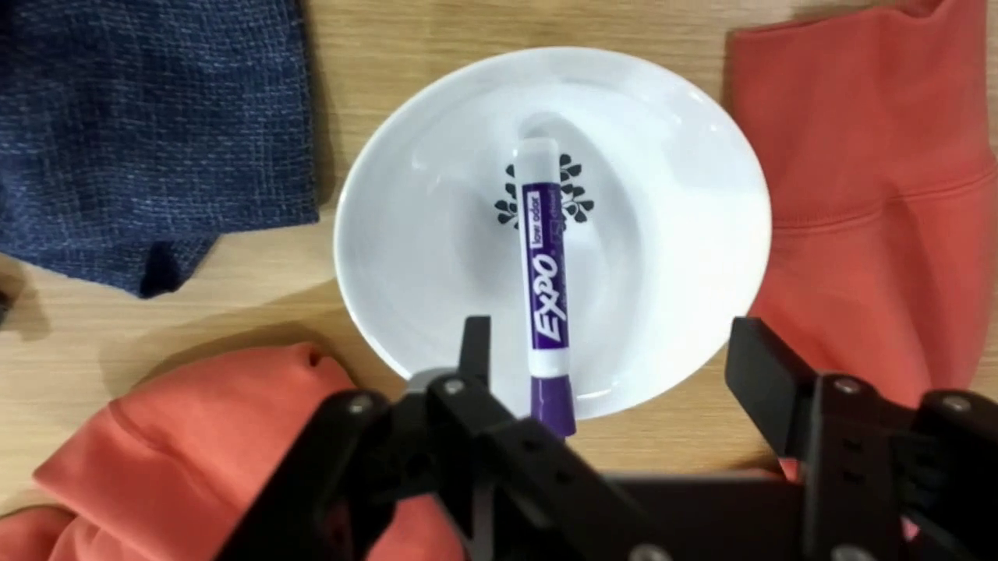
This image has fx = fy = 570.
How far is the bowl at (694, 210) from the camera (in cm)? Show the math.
True size ≈ 14.3 cm
Edges: (355, 162), (755, 296)
Size in the image = sqrt((755 - 355)^2 + (296 - 162)^2) = 422 px
Depth = focal length * true size / size in the image = 570 * 14.3 / 422 = 19.3 cm
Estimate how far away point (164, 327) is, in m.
0.292
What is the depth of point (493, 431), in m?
0.098
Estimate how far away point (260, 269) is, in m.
0.273
